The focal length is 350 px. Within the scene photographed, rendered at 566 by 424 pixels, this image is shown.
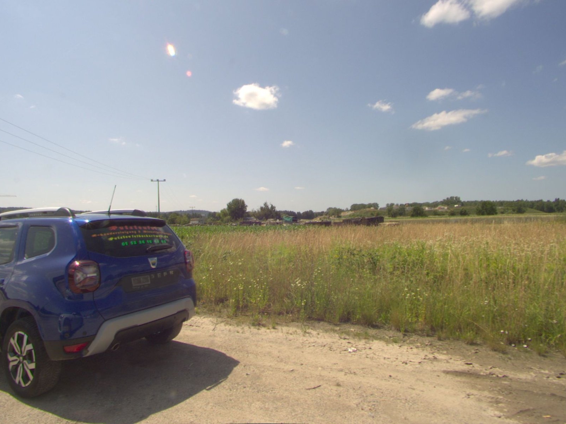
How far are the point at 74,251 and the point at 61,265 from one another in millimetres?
162

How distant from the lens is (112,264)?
9.92 feet

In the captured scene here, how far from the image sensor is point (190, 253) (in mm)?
3990

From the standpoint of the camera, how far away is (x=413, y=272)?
6082mm

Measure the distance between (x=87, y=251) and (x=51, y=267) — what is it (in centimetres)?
32

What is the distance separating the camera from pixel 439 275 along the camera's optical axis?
19.6 feet

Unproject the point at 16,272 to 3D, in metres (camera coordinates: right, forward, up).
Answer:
(-2.44, 3.05, -0.53)

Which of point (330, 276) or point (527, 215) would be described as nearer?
point (330, 276)

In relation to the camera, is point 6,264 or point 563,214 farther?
point 563,214

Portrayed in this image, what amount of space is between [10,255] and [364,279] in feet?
16.9

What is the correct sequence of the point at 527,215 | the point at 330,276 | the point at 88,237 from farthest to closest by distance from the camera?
the point at 527,215 > the point at 330,276 > the point at 88,237

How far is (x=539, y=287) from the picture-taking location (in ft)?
18.2

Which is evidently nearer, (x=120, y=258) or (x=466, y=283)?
(x=120, y=258)

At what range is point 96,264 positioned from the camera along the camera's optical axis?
291 cm

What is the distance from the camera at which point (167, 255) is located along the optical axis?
3629 millimetres

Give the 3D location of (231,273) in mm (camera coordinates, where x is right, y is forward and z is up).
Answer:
(-1037, 6988, -1203)

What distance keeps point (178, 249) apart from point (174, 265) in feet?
0.70

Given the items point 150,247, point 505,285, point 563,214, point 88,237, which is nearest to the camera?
point 88,237

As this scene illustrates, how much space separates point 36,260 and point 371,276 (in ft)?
17.4

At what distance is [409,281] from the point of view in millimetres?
5705

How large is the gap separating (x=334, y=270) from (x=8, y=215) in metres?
5.52

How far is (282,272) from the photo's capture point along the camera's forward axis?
21.7ft

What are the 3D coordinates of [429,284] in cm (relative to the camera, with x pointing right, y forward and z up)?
(252, 614, -120)
